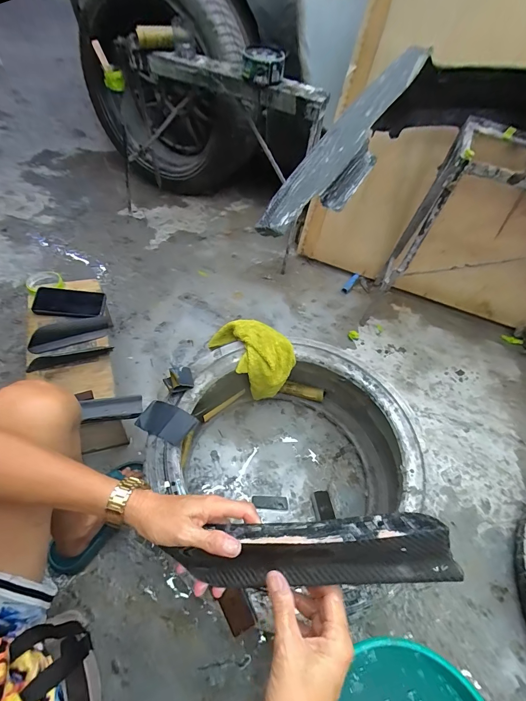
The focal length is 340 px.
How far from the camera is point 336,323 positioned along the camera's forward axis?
3.875 ft

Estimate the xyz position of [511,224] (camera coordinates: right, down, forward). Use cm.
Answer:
(73.8, -37.1, 105.3)

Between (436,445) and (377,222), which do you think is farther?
(377,222)

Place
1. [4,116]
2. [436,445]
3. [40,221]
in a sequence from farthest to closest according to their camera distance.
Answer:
[4,116] > [40,221] > [436,445]

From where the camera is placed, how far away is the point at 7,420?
0.375 m

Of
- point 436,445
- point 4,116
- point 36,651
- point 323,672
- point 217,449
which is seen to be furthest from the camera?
point 4,116

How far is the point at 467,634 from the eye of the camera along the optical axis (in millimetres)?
698

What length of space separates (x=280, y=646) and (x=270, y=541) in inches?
3.15

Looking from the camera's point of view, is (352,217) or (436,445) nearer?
(436,445)

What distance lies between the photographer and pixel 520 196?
3.324ft

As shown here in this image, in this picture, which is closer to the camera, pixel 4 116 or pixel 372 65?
pixel 372 65

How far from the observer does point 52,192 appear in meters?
1.355

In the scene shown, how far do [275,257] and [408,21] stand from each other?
0.708m

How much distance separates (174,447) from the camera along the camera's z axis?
0.630 m

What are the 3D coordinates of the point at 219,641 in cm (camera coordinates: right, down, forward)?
(-8.6, 57.1, 61.9)

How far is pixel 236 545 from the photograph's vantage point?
0.317 meters

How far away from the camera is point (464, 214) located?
1111 millimetres

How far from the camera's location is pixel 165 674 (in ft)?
1.910

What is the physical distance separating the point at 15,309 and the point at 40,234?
344mm

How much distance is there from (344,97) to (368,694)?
1.318 meters

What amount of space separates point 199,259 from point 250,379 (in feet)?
2.208

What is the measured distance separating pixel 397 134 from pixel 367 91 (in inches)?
13.65

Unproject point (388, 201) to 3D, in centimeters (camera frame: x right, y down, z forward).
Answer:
(42.1, -49.5, 118.3)
